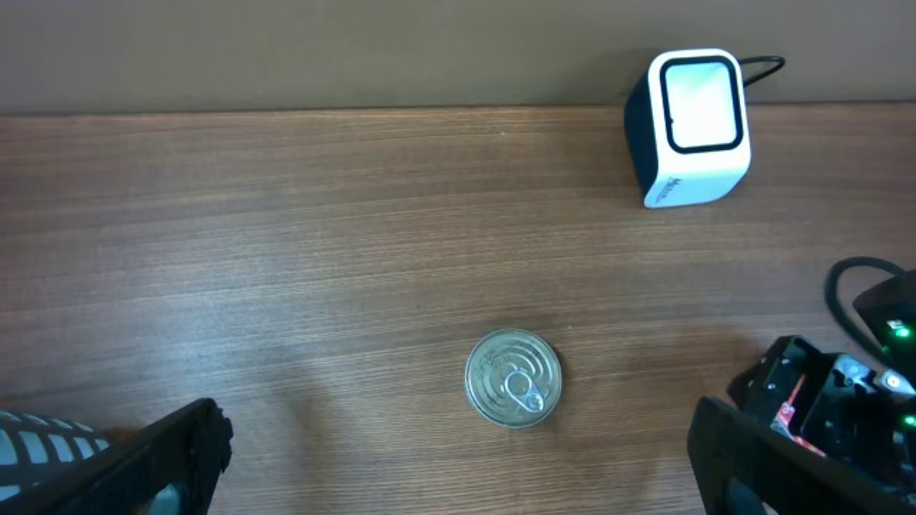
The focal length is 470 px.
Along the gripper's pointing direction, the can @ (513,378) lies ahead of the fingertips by 21.1 centimetres.
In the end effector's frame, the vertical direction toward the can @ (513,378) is down.
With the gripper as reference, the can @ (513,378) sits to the right.
